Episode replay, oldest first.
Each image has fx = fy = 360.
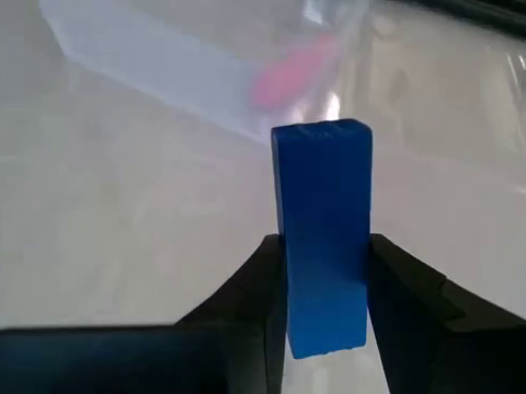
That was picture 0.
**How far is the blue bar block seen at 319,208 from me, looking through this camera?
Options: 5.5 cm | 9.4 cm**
9.4 cm

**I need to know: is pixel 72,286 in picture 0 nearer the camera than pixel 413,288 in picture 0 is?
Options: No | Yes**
No

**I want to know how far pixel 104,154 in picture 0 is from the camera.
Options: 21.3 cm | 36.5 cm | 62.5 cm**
21.3 cm

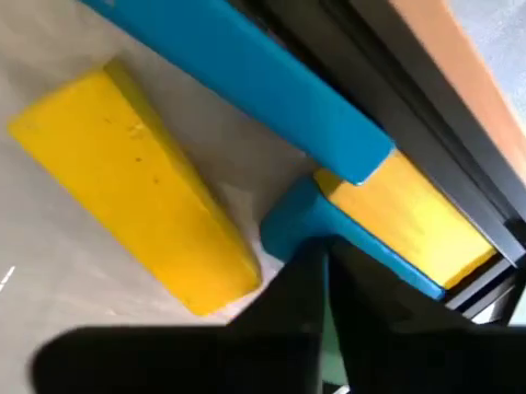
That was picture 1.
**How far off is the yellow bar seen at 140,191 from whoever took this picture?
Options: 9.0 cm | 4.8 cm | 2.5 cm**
9.0 cm

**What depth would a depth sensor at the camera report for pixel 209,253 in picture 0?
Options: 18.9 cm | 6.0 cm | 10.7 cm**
18.9 cm

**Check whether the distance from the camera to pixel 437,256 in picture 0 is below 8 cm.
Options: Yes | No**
No

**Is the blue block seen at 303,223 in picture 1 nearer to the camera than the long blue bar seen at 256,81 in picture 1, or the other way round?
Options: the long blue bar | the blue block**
the long blue bar

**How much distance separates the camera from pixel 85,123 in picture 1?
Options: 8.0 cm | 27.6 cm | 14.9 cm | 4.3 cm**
8.0 cm

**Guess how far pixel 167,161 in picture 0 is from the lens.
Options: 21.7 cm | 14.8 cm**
21.7 cm

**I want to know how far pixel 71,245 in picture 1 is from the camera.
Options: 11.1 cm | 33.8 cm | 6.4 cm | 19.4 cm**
11.1 cm

